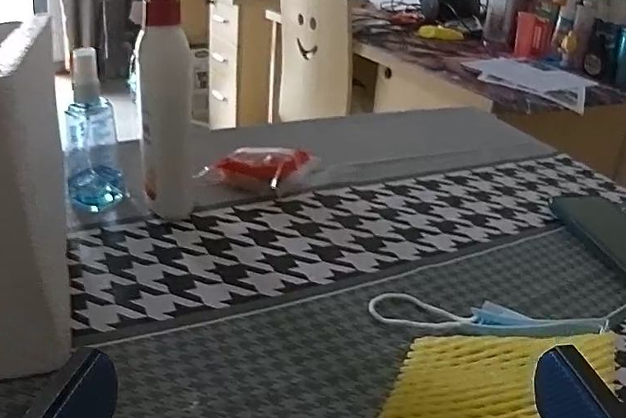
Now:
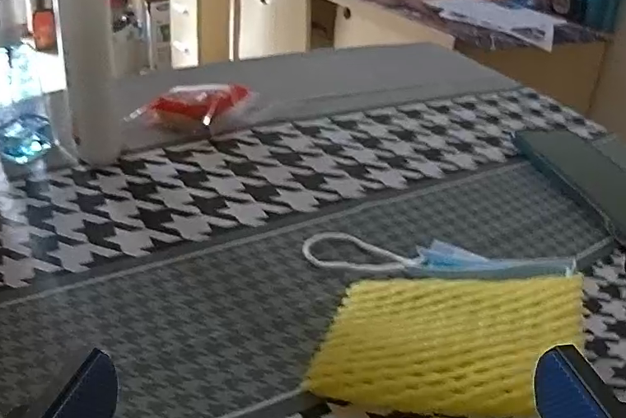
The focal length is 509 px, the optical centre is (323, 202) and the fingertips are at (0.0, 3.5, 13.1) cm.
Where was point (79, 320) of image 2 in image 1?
[168, 364]
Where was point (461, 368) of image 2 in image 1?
[513, 411]
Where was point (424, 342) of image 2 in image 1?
[480, 389]
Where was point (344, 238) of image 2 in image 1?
[405, 298]
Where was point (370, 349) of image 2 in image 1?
[434, 395]
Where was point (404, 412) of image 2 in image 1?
out of view
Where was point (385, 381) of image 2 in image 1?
out of view
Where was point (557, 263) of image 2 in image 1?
[592, 322]
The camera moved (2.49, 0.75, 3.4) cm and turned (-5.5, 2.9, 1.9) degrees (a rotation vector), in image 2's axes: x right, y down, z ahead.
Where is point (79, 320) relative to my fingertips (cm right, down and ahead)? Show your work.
Match in image 1: (168, 364)
Lens distortion: too large to triangulate
Estimated depth ≈ 22.2 cm
Right of the camera ≈ -11.9 cm
Down from the camera ≈ 5.7 cm
Offset = (right, down, depth) − fingertips = (-11.9, 5.7, 22.2) − (0.0, 3.5, 13.1) = (-11.9, 2.2, 9.1) cm
Between the fingers? no
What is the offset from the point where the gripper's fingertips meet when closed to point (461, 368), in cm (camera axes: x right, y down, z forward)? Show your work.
Match in image 1: (513, 411)
Lens distortion: too large to triangulate
Estimated depth ≈ 18.3 cm
Right of the camera ≈ 5.3 cm
Down from the camera ≈ 6.3 cm
Offset = (right, down, depth) − fingertips = (5.3, 6.3, 18.3) − (0.0, 3.5, 13.1) = (5.3, 2.8, 5.2) cm
Between the fingers? no
